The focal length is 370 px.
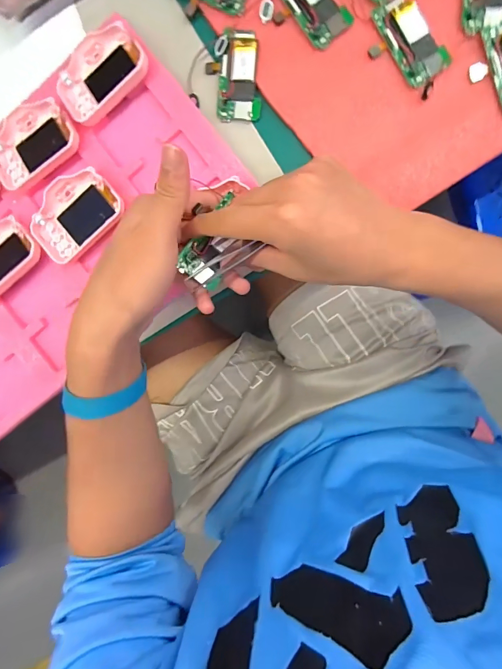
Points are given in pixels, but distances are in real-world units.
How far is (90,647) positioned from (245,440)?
0.25 metres

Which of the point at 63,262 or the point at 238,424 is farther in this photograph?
the point at 238,424

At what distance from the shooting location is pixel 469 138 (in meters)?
0.29

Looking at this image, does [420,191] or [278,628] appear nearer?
[278,628]

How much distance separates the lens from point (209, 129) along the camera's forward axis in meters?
0.32

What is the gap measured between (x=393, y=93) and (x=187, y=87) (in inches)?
7.11

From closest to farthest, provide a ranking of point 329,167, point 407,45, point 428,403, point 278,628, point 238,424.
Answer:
point 329,167 < point 278,628 < point 407,45 < point 428,403 < point 238,424

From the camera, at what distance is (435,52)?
0.29m

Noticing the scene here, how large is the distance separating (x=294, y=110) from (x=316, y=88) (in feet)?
0.09

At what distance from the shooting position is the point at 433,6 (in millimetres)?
284

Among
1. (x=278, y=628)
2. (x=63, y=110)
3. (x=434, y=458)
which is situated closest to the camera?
(x=278, y=628)

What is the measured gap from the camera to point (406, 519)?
0.28 metres

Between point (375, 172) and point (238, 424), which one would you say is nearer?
point (375, 172)

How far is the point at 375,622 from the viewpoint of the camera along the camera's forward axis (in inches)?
8.59

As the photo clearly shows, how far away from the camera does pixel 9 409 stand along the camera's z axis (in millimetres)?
374

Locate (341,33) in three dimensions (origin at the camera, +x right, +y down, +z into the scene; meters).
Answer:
(0.076, -0.254, 0.295)

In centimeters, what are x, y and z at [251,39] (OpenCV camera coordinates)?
(0.1, -25.4, 30.3)

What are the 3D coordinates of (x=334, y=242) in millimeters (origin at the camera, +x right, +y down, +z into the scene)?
(52, -58, 227)

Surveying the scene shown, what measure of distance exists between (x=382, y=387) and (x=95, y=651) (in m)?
0.35

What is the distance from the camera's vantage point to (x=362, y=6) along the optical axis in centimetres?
28.9

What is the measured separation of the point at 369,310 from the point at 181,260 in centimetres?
26.8

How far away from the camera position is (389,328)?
45.4cm

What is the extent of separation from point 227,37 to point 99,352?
28.3cm
